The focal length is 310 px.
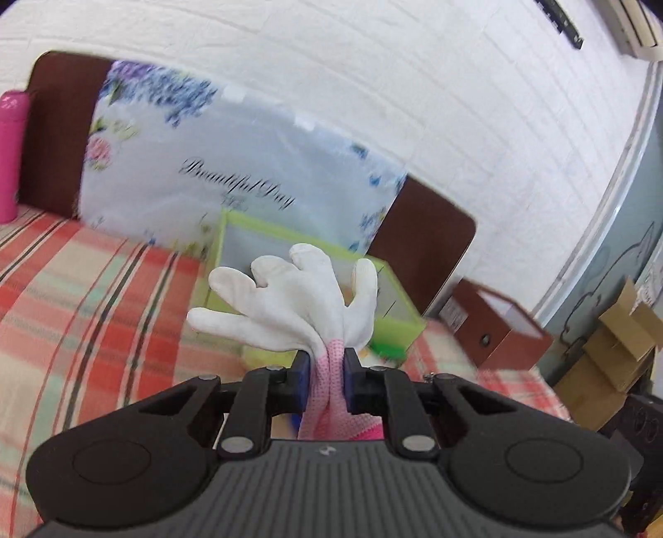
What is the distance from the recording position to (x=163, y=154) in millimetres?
354

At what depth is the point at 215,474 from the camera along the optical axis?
5.0 cm

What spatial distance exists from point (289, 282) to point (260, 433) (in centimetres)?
11.4

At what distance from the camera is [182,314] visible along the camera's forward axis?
33.1 centimetres

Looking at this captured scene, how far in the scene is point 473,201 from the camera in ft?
1.806

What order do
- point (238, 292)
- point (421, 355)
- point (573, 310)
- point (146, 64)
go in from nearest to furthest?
point (238, 292)
point (146, 64)
point (421, 355)
point (573, 310)

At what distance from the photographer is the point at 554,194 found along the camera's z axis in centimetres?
59.5

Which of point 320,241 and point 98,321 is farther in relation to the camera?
point 320,241

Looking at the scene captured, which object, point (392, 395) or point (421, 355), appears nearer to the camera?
point (392, 395)

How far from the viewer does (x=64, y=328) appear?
22.4 cm

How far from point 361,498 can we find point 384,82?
1.614ft

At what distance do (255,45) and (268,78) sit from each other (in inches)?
2.20

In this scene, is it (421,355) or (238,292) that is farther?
(421,355)

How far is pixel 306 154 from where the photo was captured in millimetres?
409

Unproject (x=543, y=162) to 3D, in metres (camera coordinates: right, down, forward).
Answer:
(0.492, -0.268, 0.535)

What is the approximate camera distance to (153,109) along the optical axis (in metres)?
0.315

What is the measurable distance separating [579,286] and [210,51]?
1.224 metres

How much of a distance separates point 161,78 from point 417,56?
37.6 cm

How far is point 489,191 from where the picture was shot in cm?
54.6

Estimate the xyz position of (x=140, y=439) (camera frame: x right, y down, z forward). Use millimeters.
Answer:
(-42, 36, 54)

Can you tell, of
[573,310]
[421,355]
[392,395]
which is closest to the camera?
[392,395]

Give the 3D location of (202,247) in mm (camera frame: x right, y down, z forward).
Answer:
(-191, -51, 449)

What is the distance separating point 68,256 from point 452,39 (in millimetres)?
655
